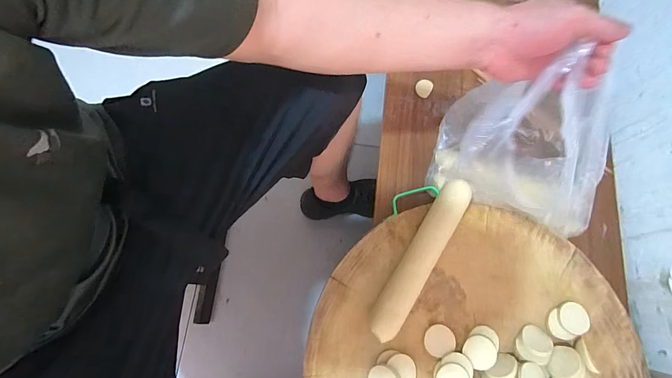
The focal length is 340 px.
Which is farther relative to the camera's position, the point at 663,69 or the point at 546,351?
the point at 663,69

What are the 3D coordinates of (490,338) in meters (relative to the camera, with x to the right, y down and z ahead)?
(0.205, 0.200, 0.453)

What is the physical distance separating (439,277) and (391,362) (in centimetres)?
13.3

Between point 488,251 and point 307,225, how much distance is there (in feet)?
1.601

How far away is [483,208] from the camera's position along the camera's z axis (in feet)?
1.715

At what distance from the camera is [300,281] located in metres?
0.859

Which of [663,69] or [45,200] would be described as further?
[663,69]

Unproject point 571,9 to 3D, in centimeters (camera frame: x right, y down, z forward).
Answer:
(20.5, -15.7, 29.7)

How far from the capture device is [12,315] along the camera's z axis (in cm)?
25.5

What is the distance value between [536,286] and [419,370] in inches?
8.23

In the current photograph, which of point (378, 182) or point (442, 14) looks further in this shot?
point (378, 182)

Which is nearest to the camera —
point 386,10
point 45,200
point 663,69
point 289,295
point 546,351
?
point 45,200

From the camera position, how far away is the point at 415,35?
0.319 meters

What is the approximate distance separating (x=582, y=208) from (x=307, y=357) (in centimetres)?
45.4

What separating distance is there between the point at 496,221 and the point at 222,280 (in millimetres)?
632

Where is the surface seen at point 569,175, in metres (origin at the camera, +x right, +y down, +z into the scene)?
(0.300, -0.018, 0.437)

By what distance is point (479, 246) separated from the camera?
506mm

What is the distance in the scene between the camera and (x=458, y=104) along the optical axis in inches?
22.03

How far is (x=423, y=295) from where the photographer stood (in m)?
0.487

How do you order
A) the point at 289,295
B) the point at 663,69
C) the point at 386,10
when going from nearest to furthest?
the point at 386,10 → the point at 663,69 → the point at 289,295

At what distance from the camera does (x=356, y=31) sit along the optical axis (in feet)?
1.025

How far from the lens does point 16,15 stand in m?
0.175

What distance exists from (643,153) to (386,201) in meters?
0.439
